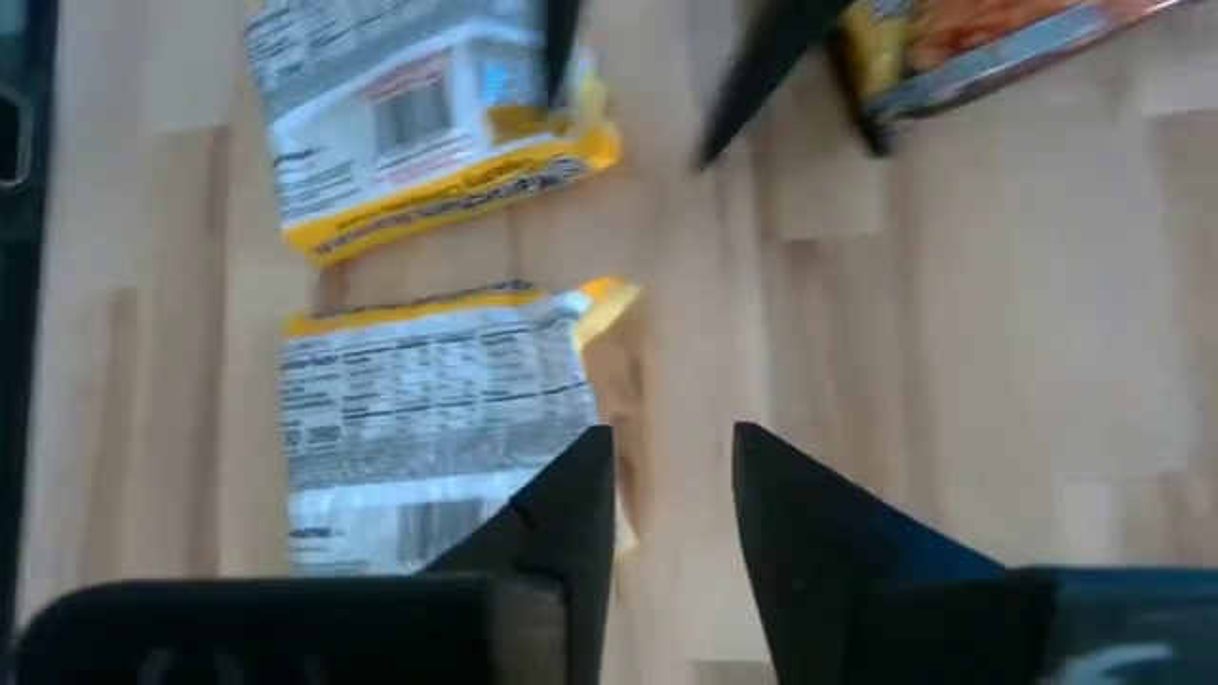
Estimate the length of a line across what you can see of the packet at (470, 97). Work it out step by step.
Physical span ≈ 12.3 cm
Opposite edges: (269, 137), (594, 74)
Apparent span = sqrt((594 - 269)^2 + (137 - 74)^2) = 331 px
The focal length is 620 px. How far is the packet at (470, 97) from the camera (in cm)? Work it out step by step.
Distance = focal length * physical span / apparent span = 620 * 12.3 / 331 = 23.0 cm
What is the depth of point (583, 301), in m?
0.199
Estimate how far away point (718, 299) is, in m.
0.223
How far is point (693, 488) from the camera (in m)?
0.216
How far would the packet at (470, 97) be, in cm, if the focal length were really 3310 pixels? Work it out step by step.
Distance = focal length * physical span / apparent span = 3310 * 12.3 / 331 = 123.0 cm
